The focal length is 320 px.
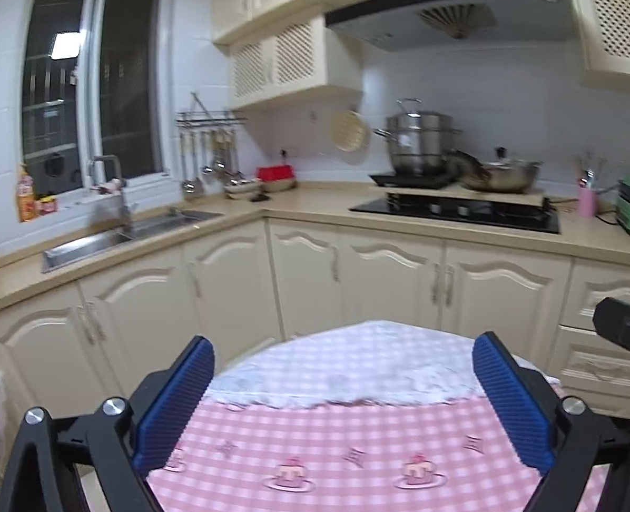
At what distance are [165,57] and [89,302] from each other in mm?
1404

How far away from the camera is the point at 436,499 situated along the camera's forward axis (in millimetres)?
254

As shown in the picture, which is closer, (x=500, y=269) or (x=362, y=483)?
(x=362, y=483)

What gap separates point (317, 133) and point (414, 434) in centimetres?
176.9

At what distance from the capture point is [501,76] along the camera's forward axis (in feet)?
3.547

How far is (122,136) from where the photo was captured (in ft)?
4.819

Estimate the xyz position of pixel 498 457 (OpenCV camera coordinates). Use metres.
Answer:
(0.210, 0.242, 0.283)

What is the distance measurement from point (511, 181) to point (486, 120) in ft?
1.510

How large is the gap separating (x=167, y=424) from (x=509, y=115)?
1510 mm

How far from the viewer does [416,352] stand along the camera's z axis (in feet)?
1.684

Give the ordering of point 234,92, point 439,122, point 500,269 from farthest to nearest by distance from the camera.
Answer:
point 234,92 > point 439,122 > point 500,269

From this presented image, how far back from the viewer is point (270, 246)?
1495 mm

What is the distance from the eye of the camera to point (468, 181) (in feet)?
3.357

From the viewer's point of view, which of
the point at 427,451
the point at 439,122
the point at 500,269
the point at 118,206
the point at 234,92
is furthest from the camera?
the point at 234,92

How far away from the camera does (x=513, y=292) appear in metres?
0.835

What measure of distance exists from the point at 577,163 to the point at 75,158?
2367 mm

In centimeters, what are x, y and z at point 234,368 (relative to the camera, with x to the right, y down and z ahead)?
(-14.0, 19.3, 52.0)

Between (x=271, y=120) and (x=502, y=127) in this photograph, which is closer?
(x=502, y=127)

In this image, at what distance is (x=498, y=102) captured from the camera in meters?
1.133

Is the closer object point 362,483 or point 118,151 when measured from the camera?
point 362,483

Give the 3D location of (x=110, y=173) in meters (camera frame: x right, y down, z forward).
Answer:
(-1.046, -0.404, 1.373)

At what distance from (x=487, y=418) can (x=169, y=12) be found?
2225mm

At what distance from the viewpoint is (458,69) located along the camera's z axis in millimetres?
1197
